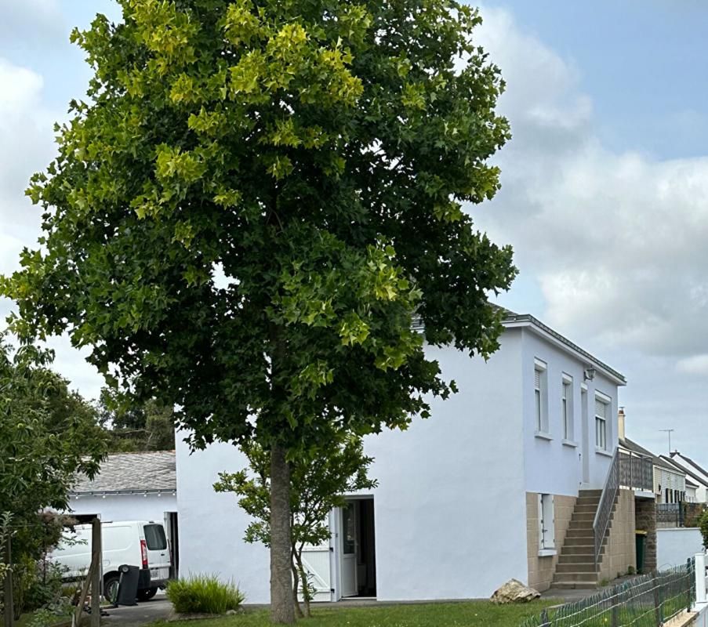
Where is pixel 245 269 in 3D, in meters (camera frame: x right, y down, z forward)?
(-1.45, -0.59, 15.99)

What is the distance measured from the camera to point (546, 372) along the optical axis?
29578mm

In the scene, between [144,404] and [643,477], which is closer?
[144,404]

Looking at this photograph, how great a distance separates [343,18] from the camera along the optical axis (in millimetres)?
15891

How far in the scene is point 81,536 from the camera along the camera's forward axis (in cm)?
3139

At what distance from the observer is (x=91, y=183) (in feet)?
53.4

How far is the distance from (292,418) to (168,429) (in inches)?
2175

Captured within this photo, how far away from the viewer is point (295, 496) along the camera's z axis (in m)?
21.3

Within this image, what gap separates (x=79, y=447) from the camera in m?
18.7

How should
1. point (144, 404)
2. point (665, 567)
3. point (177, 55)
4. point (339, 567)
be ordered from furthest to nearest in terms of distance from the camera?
point (665, 567) > point (339, 567) > point (144, 404) > point (177, 55)

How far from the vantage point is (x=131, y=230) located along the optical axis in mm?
16312

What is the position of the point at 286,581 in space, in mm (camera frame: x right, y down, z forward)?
(-962, 3818, 17047)

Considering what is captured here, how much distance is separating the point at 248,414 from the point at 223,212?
9.54 ft

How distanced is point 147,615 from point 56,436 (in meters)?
9.24

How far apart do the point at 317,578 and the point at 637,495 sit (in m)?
12.4

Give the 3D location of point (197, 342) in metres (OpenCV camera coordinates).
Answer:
(-2.19, 0.41, 16.75)

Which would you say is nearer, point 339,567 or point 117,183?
point 117,183

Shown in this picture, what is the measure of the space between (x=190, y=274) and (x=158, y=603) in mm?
17598

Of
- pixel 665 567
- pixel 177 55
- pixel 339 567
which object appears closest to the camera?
pixel 177 55

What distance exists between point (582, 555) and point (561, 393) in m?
4.22

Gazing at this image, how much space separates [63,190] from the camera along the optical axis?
16.9m

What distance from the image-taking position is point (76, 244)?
666 inches

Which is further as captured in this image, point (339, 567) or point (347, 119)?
point (339, 567)
